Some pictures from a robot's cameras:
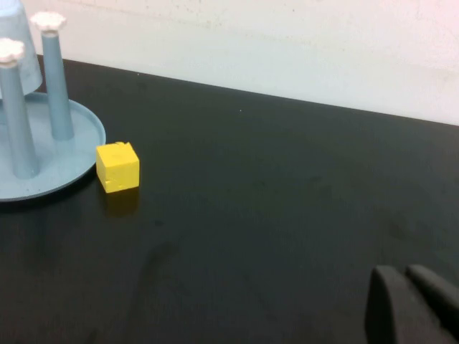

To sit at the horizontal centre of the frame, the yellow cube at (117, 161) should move right.
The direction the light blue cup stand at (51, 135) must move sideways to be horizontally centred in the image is right.
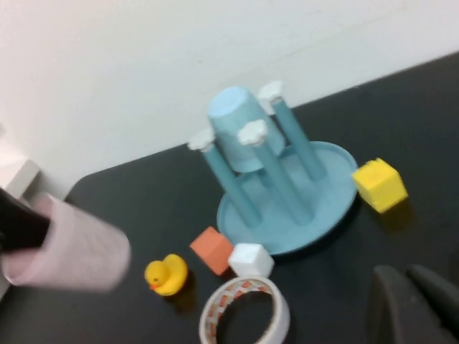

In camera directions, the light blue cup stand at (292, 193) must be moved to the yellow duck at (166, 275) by 12.3cm to the left, 8.6cm down and 4.1cm forward.
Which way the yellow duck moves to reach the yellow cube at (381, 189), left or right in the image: right.
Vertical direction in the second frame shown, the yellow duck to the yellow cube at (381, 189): up.
